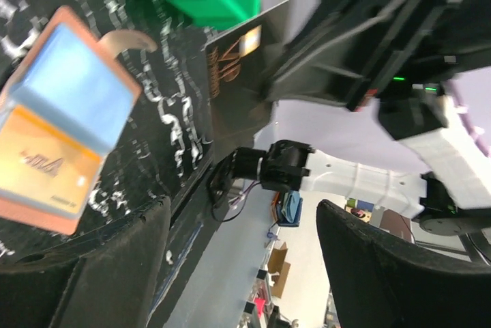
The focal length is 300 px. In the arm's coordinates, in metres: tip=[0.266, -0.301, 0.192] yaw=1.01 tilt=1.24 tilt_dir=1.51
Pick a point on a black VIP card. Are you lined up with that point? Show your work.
Black VIP card: at (246, 48)
Spot straight below the gripper: (20, 157)
Offset right in the picture ≈ 0.016 m
Offset up in the picture ≈ 0.073 m
Picture right, in the arm's axes = (cos(yaw), sin(yaw)) = (cos(1.01), sin(1.01)) = (0.532, 0.847)
Picture up, in the arm's axes = (-sin(yaw), cos(yaw)) = (-0.847, 0.532)
Move = offset right × picture right + offset up × picture up = 0.016 × (0.532, 0.847) + 0.073 × (-0.847, 0.532) = (-0.053, 0.052) m
New position = tip + move = (0.266, -0.301) + (-0.053, 0.052) = (0.213, -0.249) m
Distance to move = √((-0.053)² + 0.052²) = 0.074 m
Lined up (within 0.02 m)? 0.074 ≥ 0.02, so no
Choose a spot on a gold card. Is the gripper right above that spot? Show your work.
Gold card: at (37, 165)
Spot straight below the gripper: (20, 157)
Offset right in the picture ≈ 0.009 m
Offset up in the picture ≈ -0.009 m
Picture right, in the arm's axes = (cos(yaw), sin(yaw)) = (cos(1.01), sin(1.01)) = (0.532, 0.847)
Picture up, in the arm's axes = (-sin(yaw), cos(yaw)) = (-0.847, 0.532)
Move = offset right × picture right + offset up × picture up = 0.009 × (0.532, 0.847) + (-0.009) × (-0.847, 0.532) = (0.012, 0.003) m
New position = tip + move = (0.266, -0.301) + (0.012, 0.003) = (0.278, -0.298) m
Distance to move = √(0.012² + 0.003²) = 0.012 m
Lined up (within 0.02 m)? 0.012 < 0.02, so yes
